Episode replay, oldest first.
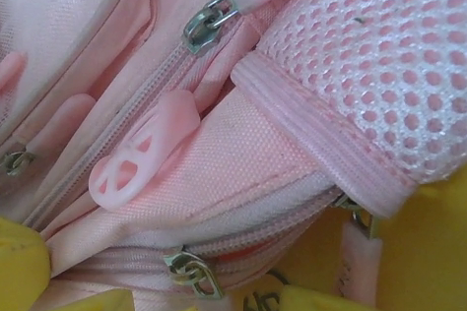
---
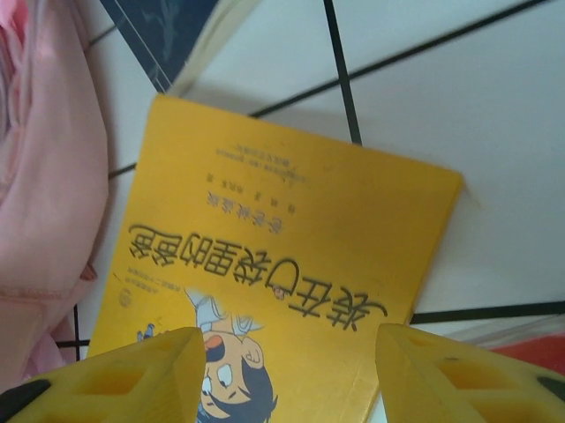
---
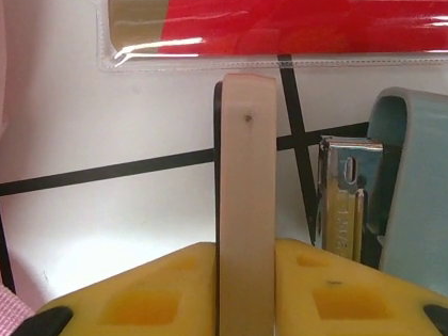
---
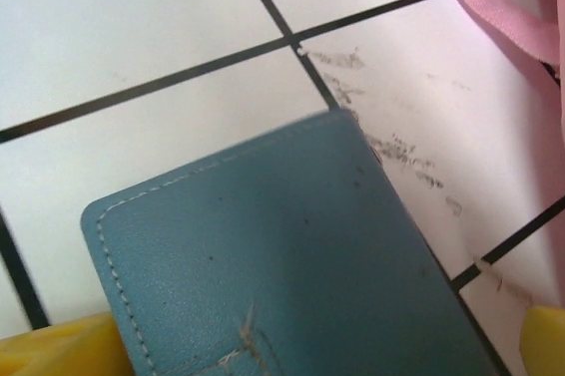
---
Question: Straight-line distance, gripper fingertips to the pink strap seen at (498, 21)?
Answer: 0.142 m.

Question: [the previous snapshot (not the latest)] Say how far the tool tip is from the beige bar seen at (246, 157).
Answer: 0.027 m.

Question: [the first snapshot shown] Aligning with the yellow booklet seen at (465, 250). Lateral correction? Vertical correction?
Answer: Right 0.055 m, up 0.019 m.

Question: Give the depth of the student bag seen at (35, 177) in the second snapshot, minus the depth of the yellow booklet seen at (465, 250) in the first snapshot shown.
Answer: 0.114 m.

